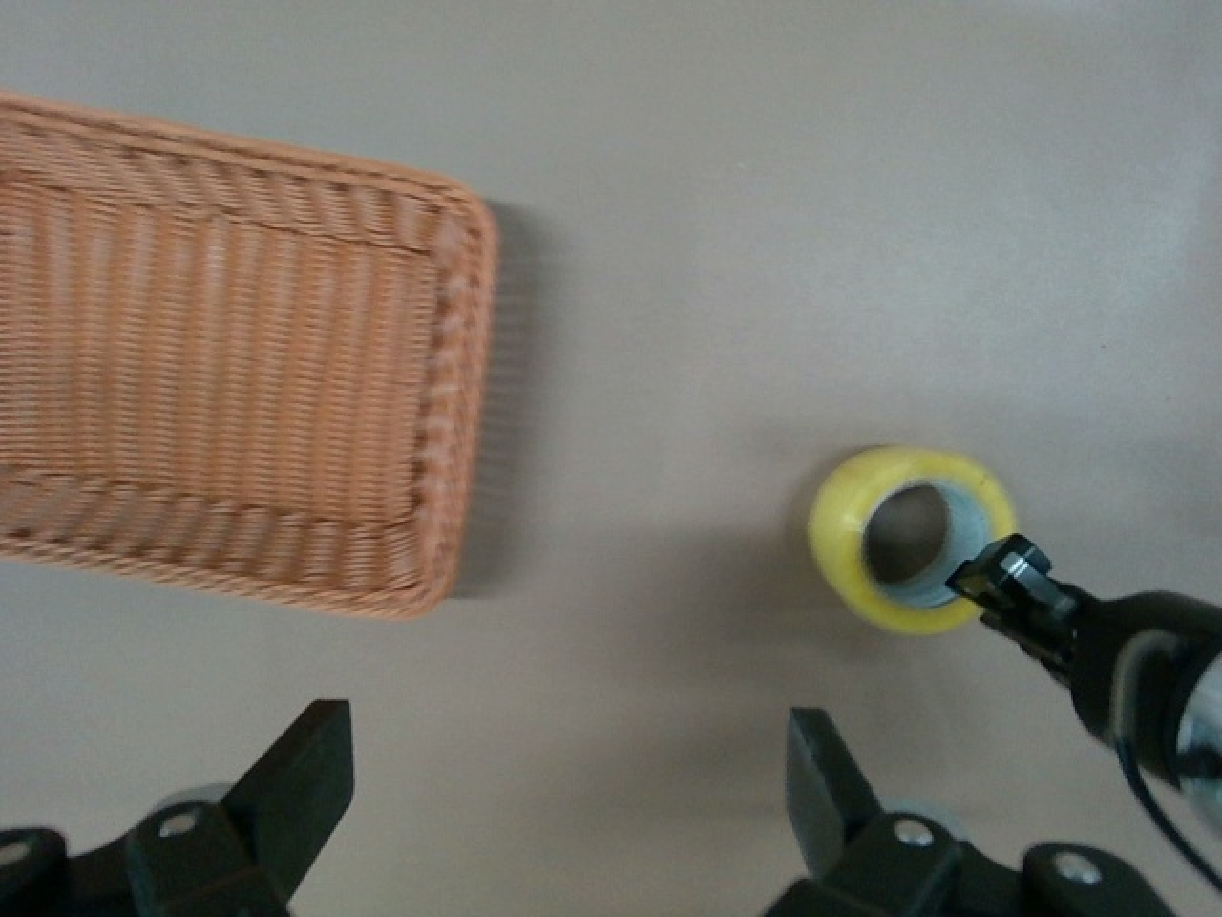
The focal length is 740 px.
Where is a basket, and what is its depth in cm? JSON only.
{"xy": [243, 323], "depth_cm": 44.8}
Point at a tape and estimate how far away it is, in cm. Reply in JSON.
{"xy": [913, 606], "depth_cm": 45.2}
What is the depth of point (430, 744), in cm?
50.2
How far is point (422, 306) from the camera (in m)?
0.447
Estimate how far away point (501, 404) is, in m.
0.463
